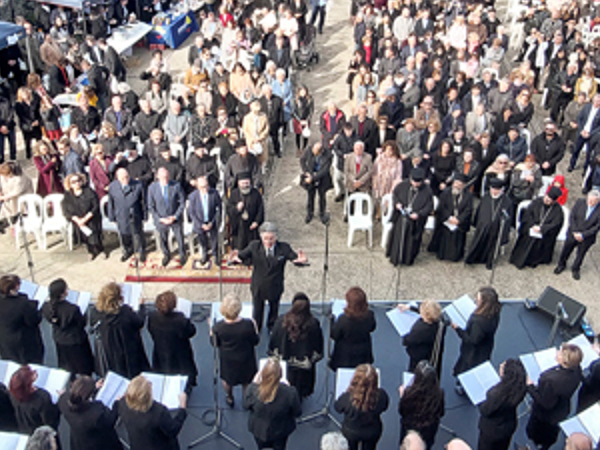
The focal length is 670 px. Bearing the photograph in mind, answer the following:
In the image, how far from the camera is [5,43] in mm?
11697

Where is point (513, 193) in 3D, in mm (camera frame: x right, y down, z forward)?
(2854, -481, 9135)

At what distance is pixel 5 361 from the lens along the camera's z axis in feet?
24.0

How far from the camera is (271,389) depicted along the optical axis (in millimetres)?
5793

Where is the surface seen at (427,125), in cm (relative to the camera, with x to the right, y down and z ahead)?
(189, -154, 1001)

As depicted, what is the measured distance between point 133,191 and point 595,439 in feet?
19.5

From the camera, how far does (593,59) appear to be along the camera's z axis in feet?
41.5

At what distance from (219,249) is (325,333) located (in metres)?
1.96

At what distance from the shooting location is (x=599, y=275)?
31.7ft

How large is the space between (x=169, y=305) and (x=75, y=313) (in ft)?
3.34

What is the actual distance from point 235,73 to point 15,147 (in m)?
4.20

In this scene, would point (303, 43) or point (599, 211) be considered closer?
point (599, 211)

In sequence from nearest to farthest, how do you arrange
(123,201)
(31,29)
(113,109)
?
1. (123,201)
2. (113,109)
3. (31,29)

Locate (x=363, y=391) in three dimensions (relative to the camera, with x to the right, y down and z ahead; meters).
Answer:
(0.51, 1.33, 5.83)

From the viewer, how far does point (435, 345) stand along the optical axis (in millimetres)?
7190

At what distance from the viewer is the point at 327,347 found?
8.40 m

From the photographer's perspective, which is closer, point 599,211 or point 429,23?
point 599,211

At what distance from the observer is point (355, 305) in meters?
6.71

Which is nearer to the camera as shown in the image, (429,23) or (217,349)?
(217,349)

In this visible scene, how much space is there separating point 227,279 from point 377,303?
2.07 metres

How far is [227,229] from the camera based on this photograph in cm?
930

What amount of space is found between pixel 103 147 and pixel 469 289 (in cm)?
541

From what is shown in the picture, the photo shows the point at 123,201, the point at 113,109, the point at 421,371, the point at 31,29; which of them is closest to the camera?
the point at 421,371
